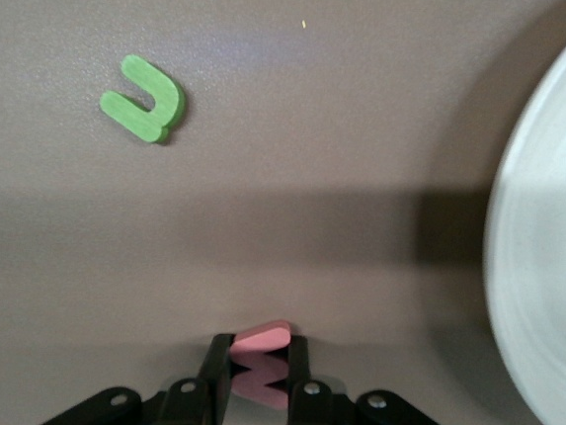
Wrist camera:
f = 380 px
I want to know how far the spot at pixel (171, 180) is from the camera. Report lengths in inches.
Answer: about 5.7 inches
I want to know how far the beige plate at (541, 279) is from the camera. Report lengths in inches.
Answer: about 5.6 inches
what is distance between the beige plate at (541, 279) and the spot at pixel (171, 180)
Report lengths in inches.
Answer: about 5.7 inches
Depth estimate for the spot at pixel (392, 63), please. Report lengths in inches.
Answer: about 5.4 inches
I'd like to know the distance between the spot at pixel (394, 216) and the spot at pixel (356, 66). Report lengths in inches.
Answer: about 2.2 inches
Range to the spot at pixel (424, 13) in inches?
Answer: about 5.3 inches
Estimate how far the spot at pixel (392, 63) lies from the spot at pixel (352, 319) in the physical scene. Report lengths in inches.
Answer: about 3.9 inches
So how far away from us is the spot at pixel (113, 246) in this picture in inches?
Answer: about 5.9 inches
